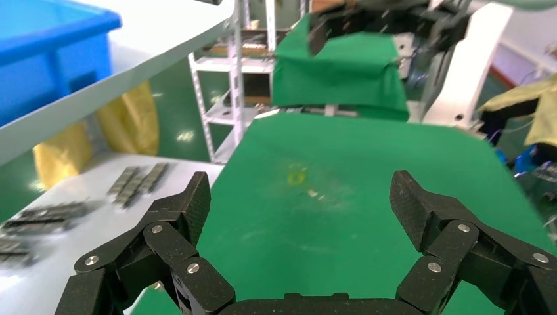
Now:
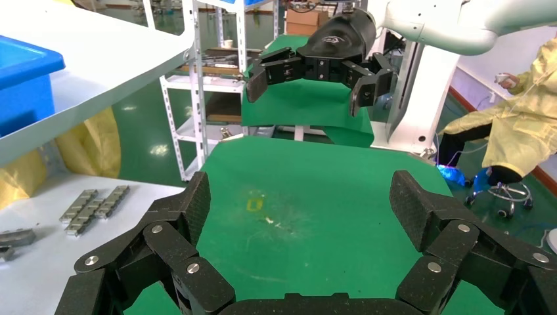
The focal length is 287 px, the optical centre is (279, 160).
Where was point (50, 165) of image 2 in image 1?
[94, 143]
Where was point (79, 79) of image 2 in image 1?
[126, 48]
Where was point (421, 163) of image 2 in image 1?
[466, 138]
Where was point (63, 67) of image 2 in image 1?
[120, 26]
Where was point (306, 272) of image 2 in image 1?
[354, 244]
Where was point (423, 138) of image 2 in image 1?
[460, 117]
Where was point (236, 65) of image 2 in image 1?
[264, 45]
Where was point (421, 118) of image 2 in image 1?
[459, 95]
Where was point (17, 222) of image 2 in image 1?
[69, 196]
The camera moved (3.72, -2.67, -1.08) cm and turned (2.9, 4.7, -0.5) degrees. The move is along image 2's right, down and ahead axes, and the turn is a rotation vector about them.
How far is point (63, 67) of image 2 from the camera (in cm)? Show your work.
Match in image 1: (120, 26)
Lens distortion: small
Corrected for the turn = (120, 26) rotated by (-2.9, -4.7, 0.5) degrees = (93, 36)
Disparity in y = 36 - 67 = -31 px
Pixels from centre = 36 - 160 = -124 px
Depth = (focal length · move down - pixels from centre · move ahead) / disparity = (287 · (-2.67) - (-124) · (-1.08)) / (-31) = (-766.29 - 133.92) / (-31) = -900.21 / (-31) = 29.0 cm
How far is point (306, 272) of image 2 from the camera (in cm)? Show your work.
Match in image 1: (354, 244)
Lens distortion: small
Corrected for the turn = (354, 244) rotated by (-2.9, -4.7, 0.5) degrees = (330, 259)
Disparity in x = 330 - 306 = 24 px
Pixels from centre = 330 - 279 = 51 px
Depth = (focal length · move right - pixels from centre · move ahead) / disparity = (287 · 3.72 - 51 · (-1.08)) / 24 = (1067.64 - (-55.08)) / 24 = 1122.72 / 24 = 46.8 cm
